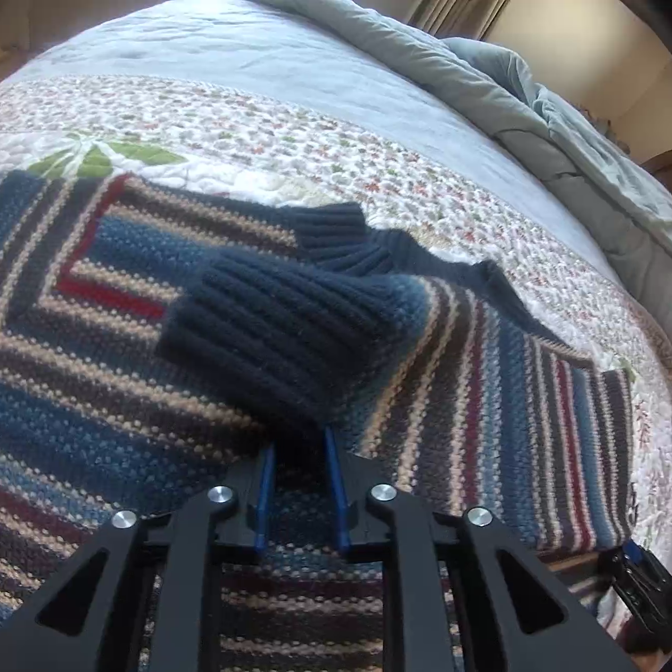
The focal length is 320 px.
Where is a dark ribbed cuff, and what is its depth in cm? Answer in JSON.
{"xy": [284, 337], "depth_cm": 11.3}
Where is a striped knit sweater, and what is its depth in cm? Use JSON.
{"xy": [36, 411], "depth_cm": 9.7}
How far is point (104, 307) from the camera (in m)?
0.123
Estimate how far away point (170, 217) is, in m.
0.153
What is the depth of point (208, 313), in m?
0.107
